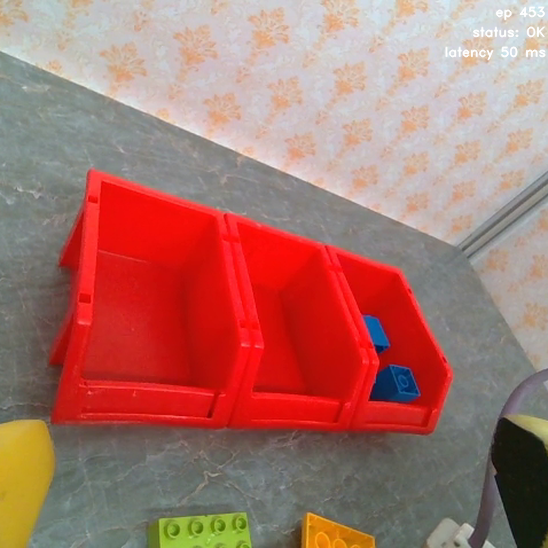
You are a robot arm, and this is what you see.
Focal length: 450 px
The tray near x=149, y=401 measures 5 inches across.
